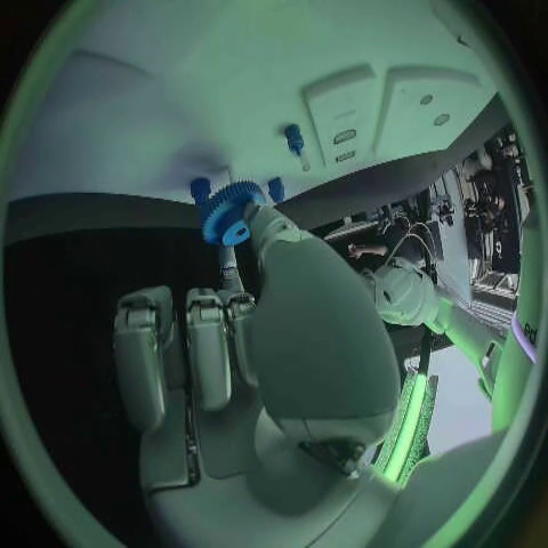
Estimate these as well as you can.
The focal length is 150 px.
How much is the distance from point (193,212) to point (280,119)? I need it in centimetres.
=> From point (193,212) to point (280,119) it is 17.9 centimetres.
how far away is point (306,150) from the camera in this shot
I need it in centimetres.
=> The z-distance from the camera to point (306,150) is 13.9 centimetres.
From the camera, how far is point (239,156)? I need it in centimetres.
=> Looking through the camera, point (239,156) is about 12.8 centimetres away.
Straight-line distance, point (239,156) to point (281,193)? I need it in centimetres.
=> The Euclidean distance from point (239,156) to point (281,193) measures 7.3 centimetres.
